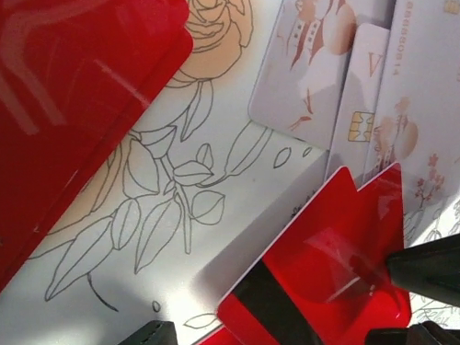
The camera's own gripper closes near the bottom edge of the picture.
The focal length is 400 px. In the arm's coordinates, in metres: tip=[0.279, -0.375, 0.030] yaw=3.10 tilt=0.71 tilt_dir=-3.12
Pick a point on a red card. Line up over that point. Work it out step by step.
Red card: pixel (315, 295)
Spot straight below the gripper: (249, 306)
Gap right in the image ≈ 0.024 m
Gap up in the image ≈ -0.008 m (as if seen from straight overhead; perspective puts the point's pixel above the landing spot)
Image right, in the arm's axes = (cos(yaw), sin(yaw)) = (cos(3.10), sin(3.10)) = (-0.999, 0.042)
Image up, in the arm's axes = (-sin(yaw), cos(yaw)) = (-0.042, -0.999)
Move = gap right · image right + gap up · image up = 0.024 · (-0.999, 0.042) + (-0.008) · (-0.042, -0.999) = (-0.024, 0.009) m
Target = tip + move = (0.279, -0.375) + (-0.024, 0.009) = (0.255, -0.366) m
Distance to move = √((-0.024)² + 0.009²) = 0.026 m
Lined up before the move (within 0.02 m)? 0.026 ≥ 0.02, so no
